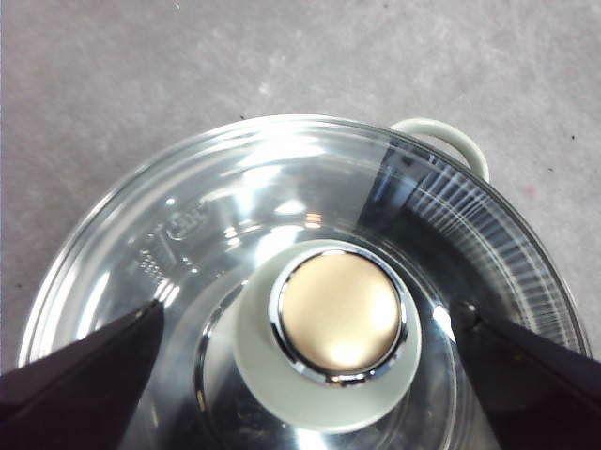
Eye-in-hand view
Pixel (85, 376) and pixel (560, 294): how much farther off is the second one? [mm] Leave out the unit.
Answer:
114
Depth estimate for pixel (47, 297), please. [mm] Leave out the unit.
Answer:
182
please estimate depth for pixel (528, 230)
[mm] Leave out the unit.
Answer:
219
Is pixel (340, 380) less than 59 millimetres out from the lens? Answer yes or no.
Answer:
No
